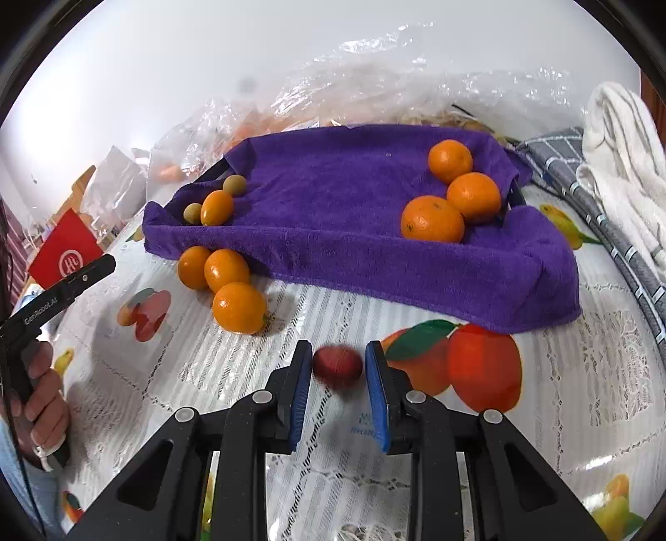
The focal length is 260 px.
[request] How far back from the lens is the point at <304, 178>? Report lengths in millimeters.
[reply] 256
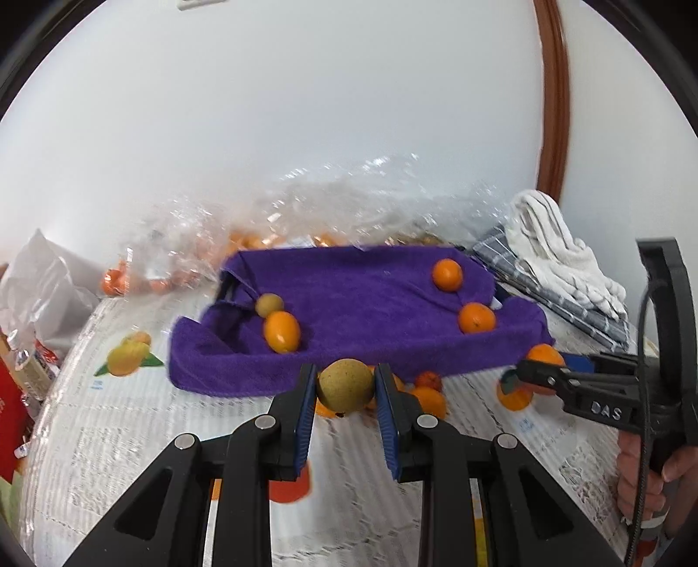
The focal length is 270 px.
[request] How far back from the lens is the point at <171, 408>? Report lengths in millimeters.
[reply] 169
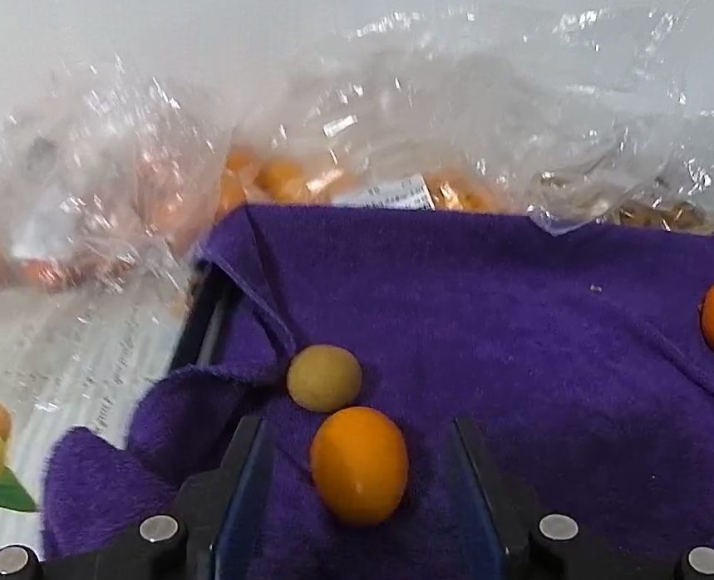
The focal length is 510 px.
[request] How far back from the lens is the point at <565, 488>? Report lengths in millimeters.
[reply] 168
